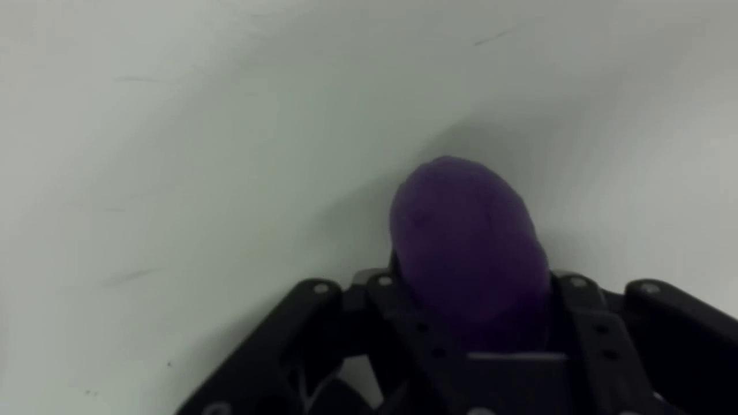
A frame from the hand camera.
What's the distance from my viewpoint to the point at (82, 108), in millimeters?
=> 229 mm
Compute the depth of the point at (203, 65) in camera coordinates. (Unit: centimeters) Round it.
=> 21 cm
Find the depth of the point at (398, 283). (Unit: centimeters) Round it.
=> 13 cm
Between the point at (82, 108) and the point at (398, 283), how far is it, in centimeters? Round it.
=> 21 cm
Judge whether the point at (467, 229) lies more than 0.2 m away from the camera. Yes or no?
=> no
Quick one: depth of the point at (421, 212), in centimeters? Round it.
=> 14 cm
